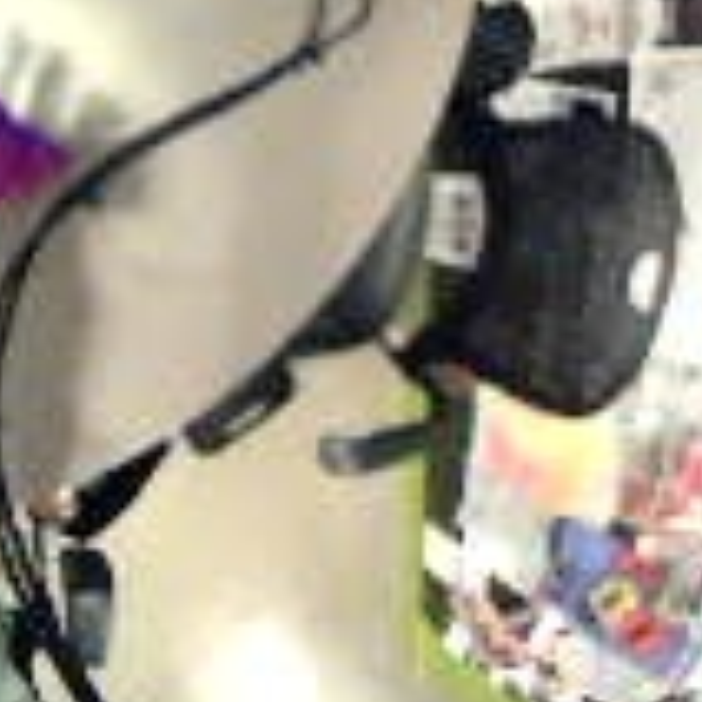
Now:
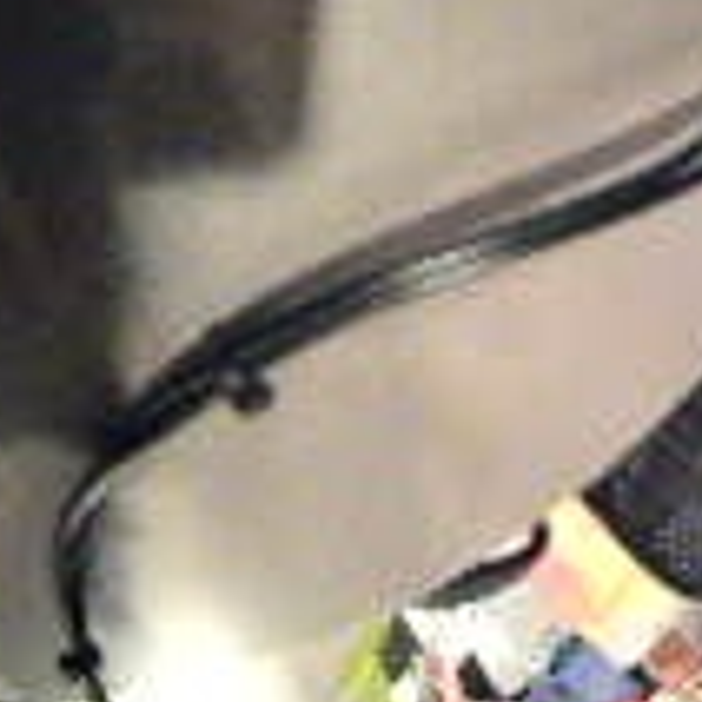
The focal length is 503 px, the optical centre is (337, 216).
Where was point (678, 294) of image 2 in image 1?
[293, 176]
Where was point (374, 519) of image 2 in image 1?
[168, 314]
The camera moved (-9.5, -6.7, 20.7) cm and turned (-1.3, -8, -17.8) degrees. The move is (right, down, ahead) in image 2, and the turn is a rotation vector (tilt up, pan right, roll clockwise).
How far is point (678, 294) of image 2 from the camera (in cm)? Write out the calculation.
In image 1: (293, 176)
Lens distortion: too large to triangulate
Estimated depth ≈ 16.0 cm
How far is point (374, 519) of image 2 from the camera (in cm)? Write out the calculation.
In image 1: (168, 314)
Lens distortion: too large to triangulate
Estimated depth ≈ 14.2 cm
